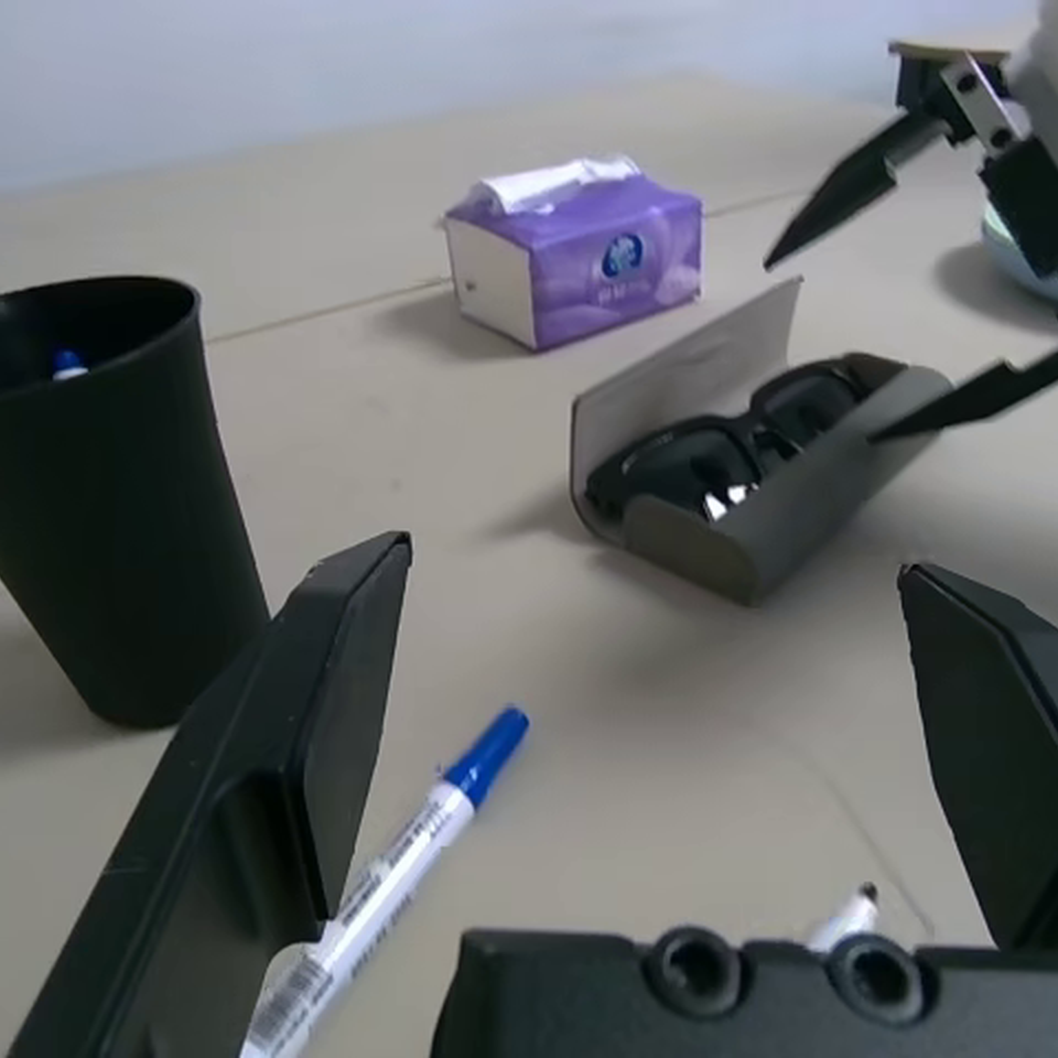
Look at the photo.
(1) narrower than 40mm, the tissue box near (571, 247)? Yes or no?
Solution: no
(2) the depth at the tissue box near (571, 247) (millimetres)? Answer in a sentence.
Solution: It's roughly 461mm from the lens.
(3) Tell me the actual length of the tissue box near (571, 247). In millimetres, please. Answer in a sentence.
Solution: It comes to about 151mm.
